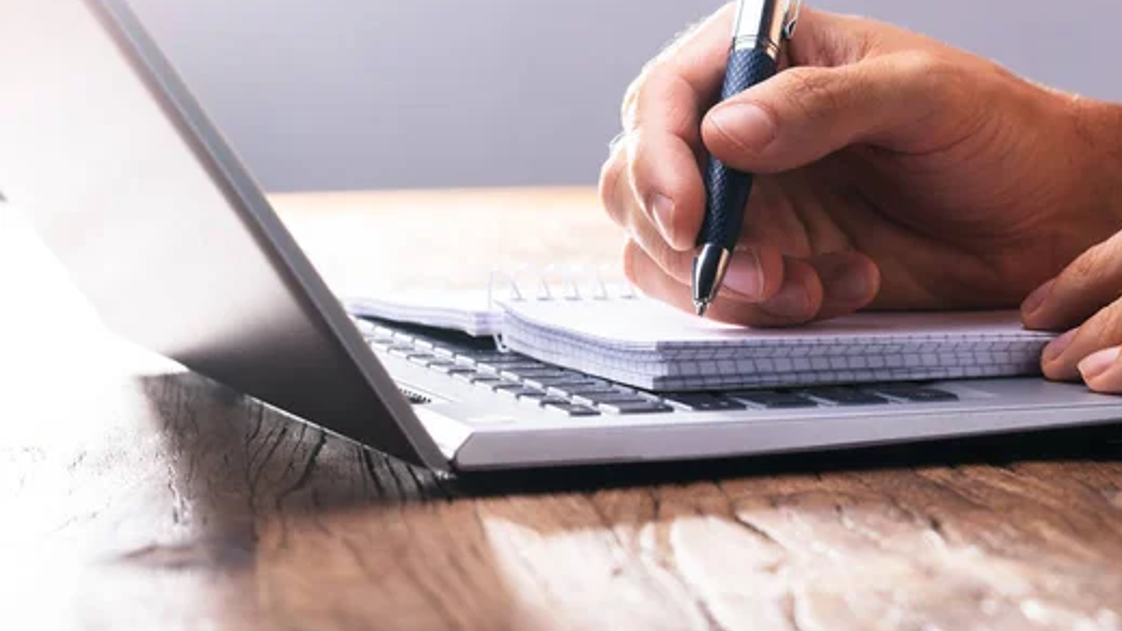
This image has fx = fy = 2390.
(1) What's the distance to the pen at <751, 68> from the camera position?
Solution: 29.8 inches
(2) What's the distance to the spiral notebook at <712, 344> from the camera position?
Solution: 26.2 inches
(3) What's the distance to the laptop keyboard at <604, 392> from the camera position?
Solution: 25.8 inches
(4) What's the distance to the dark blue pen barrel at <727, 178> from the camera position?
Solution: 29.2 inches
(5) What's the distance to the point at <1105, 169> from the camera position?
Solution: 35.6 inches
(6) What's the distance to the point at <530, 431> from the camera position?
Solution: 23.8 inches
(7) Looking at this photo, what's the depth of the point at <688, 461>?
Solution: 24.5 inches
